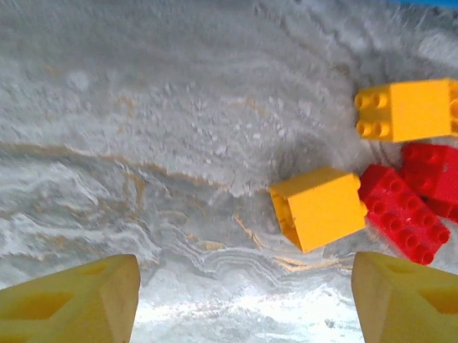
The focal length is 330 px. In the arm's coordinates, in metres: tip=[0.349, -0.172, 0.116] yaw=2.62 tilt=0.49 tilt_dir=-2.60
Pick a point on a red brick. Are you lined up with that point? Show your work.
Red brick: pixel (403, 213)
Where the gripper would land: (201, 206)
Error right in the picture: about 0.118 m
Error up in the picture: about -0.007 m
Picture right, in the arm's axes = (cos(yaw), sin(yaw)) = (cos(2.62), sin(2.62)) = (-0.867, 0.498)
Picture up, in the arm's axes = (-sin(yaw), cos(yaw)) = (-0.498, -0.867)
Move = error right * picture right + error up * picture up = 0.118 * (-0.867, 0.498) + (-0.007) * (-0.498, -0.867) = (-0.099, 0.065) m
Goal = tip + move = (0.349, -0.172) + (-0.099, 0.065) = (0.250, -0.107) m
Distance to move = sqrt((-0.099)^2 + 0.065^2) = 0.118 m
Lined up (within 0.02 m)? 0.118 >= 0.02, so no
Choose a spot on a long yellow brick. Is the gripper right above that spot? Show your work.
Long yellow brick: pixel (429, 110)
Where the gripper would land: (201, 206)
Error right in the picture: about 0.121 m
Error up in the picture: about 0.052 m
Picture right, in the arm's axes = (cos(yaw), sin(yaw)) = (cos(2.62), sin(2.62)) = (-0.867, 0.498)
Picture up, in the arm's axes = (-sin(yaw), cos(yaw)) = (-0.498, -0.867)
Move = error right * picture right + error up * picture up = 0.121 * (-0.867, 0.498) + 0.052 * (-0.498, -0.867) = (-0.131, 0.015) m
Goal = tip + move = (0.349, -0.172) + (-0.131, 0.015) = (0.218, -0.157) m
Distance to move = sqrt((-0.131)^2 + 0.015^2) = 0.132 m
Lined up (within 0.02 m)? 0.132 >= 0.02, so no
